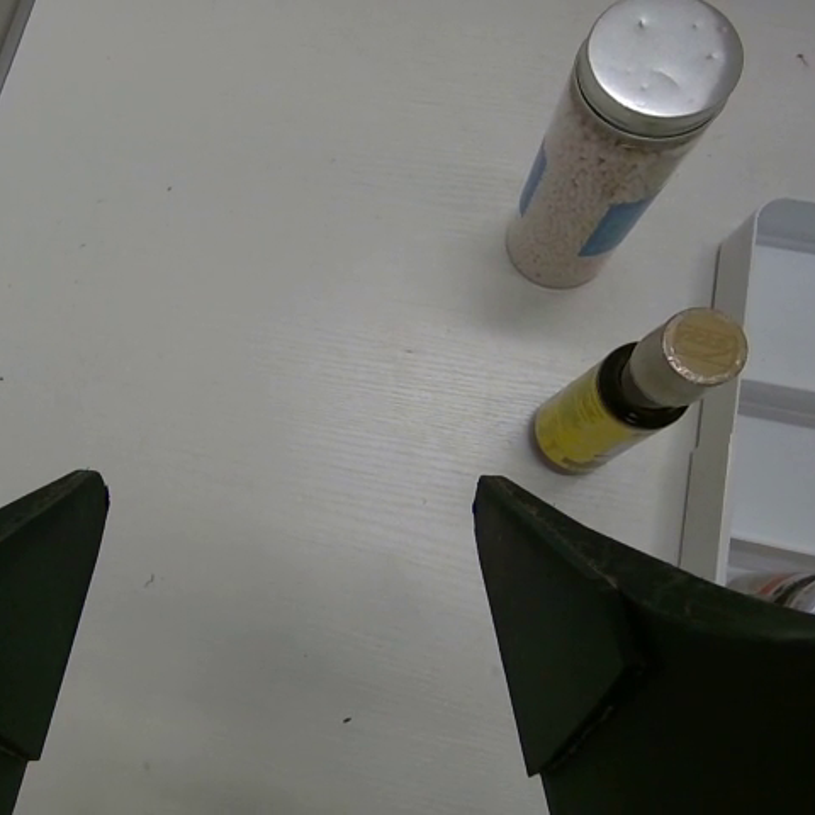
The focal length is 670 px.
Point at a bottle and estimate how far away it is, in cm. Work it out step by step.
Position in the image: (640, 389)
Opposite edges: (617, 350), (661, 427)
Size in the image = √((661 − 617)² + (427 − 350)²) = 89 px
True size ≈ 3.4 cm
Distance = focal length × true size / size in the image = 670 × 3.4 / 89 = 25.6 cm
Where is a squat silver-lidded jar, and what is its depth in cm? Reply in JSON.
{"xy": [656, 72], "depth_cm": 24.4}
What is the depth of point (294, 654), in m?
0.348
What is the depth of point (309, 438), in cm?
37.4
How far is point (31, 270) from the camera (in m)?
0.415
